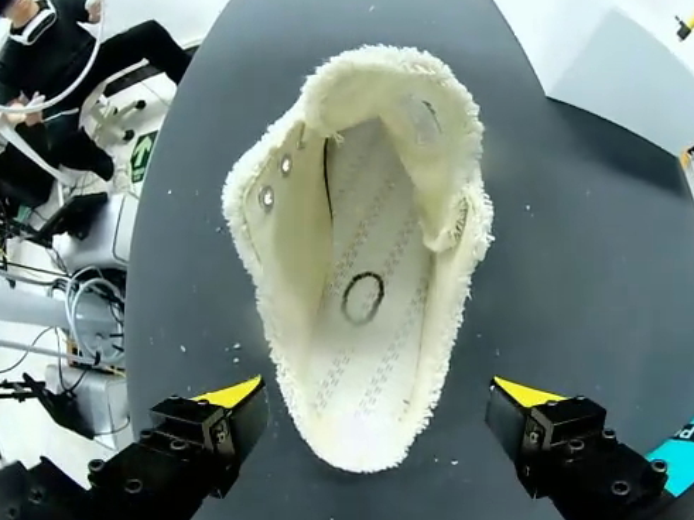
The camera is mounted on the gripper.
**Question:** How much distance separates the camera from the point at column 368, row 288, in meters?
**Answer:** 0.174

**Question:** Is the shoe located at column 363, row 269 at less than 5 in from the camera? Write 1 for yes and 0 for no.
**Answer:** 0

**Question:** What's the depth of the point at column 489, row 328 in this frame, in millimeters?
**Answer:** 175

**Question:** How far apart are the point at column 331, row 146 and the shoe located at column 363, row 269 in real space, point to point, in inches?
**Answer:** 3.6

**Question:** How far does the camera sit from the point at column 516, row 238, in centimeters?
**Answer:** 18.9

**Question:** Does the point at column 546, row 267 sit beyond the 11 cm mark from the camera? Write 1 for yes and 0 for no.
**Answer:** 1

